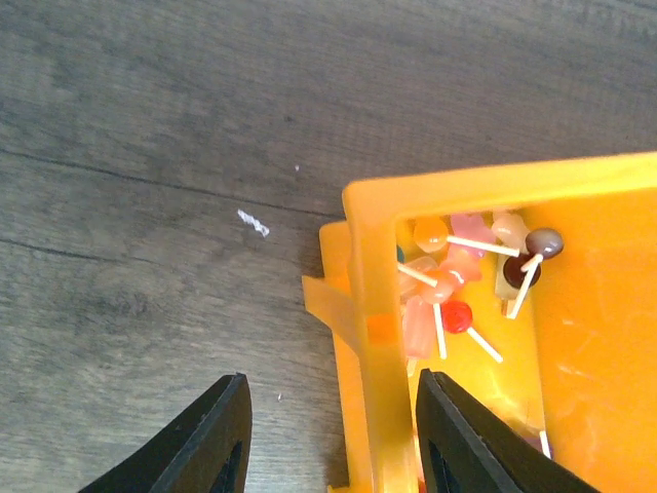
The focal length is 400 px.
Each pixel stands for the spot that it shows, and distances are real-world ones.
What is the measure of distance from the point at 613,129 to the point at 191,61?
0.684ft

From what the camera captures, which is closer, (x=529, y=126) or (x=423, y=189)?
(x=423, y=189)

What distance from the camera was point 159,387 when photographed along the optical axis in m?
0.155

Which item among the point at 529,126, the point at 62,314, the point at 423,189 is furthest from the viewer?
the point at 529,126

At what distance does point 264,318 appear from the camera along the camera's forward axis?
0.165 m

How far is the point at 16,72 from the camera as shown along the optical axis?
0.143 metres

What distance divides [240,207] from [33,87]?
0.277ft

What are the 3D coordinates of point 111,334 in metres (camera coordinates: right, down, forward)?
(-0.084, 0.032, 0.151)

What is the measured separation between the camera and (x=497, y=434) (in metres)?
0.062

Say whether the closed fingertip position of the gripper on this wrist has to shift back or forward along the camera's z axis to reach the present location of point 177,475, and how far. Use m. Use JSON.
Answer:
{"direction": "back", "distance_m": 0.041}

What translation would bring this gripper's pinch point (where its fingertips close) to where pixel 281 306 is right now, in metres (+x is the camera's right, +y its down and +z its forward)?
(-0.022, -0.011, 0.071)

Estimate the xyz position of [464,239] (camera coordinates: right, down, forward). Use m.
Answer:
(0.057, -0.004, 0.174)

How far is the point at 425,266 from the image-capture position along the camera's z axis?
174 millimetres

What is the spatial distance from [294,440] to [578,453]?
0.123m

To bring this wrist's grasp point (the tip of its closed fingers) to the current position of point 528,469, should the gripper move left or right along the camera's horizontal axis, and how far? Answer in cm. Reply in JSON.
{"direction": "right", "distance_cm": 2.6}

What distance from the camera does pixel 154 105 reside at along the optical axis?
154 millimetres

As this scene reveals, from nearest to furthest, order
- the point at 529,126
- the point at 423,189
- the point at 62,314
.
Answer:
the point at 423,189 < the point at 62,314 < the point at 529,126

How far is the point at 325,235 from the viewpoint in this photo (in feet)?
0.541

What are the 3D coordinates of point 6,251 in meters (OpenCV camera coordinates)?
(-0.117, 0.000, 0.142)

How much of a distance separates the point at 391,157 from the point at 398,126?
0.047ft

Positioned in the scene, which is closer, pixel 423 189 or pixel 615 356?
pixel 423 189

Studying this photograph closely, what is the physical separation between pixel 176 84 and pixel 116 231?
6.1 centimetres

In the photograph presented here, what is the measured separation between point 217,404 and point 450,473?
49mm

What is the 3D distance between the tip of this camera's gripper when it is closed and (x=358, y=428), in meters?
0.077

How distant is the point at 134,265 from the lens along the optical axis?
0.153 m

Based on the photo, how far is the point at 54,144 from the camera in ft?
0.478

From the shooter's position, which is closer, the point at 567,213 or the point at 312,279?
the point at 312,279
